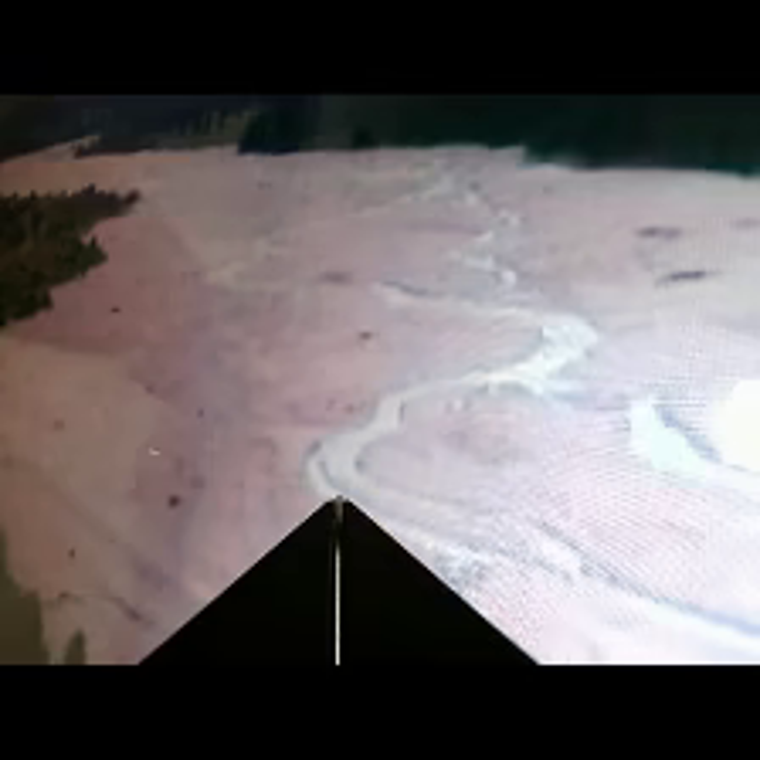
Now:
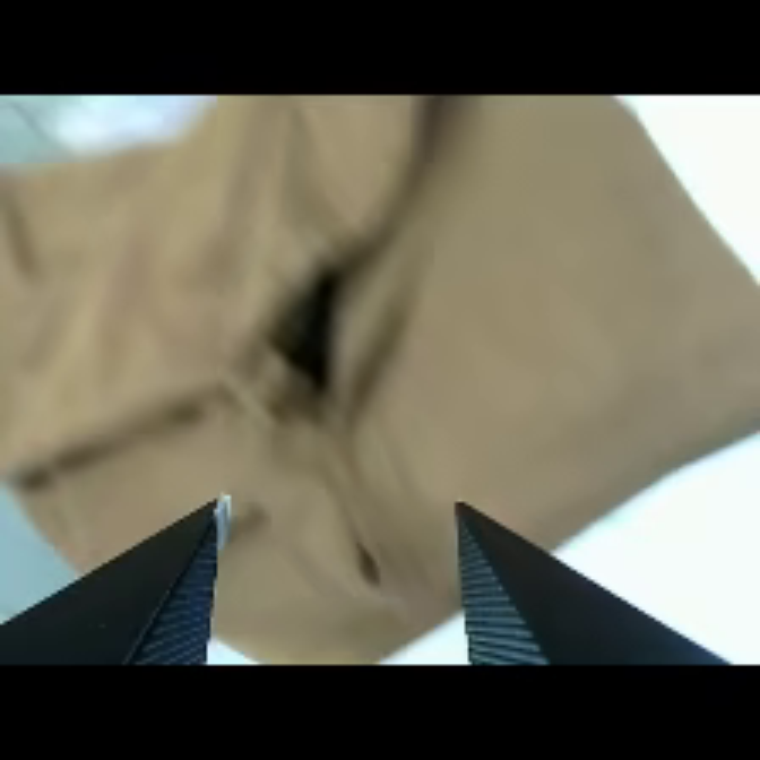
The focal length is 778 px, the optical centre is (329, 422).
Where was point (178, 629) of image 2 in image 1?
on the gripper
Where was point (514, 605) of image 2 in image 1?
on the gripper
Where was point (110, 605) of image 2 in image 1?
on the gripper
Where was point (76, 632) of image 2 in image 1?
on the gripper
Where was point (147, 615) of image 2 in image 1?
on the gripper
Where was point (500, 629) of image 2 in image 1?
on the gripper
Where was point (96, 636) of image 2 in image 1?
on the gripper
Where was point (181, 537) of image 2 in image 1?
on the gripper
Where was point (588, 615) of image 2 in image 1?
on the gripper
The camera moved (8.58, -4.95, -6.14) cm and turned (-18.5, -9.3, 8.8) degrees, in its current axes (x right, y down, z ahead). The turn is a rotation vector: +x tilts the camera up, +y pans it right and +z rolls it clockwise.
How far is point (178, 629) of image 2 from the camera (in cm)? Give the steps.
Match in image 1: it moves with the camera, so can't triangulate
Depth by eye ≈ 13.4 cm
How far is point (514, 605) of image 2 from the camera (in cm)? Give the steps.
Match in image 1: it moves with the camera, so can't triangulate
Depth by eye ≈ 12.8 cm
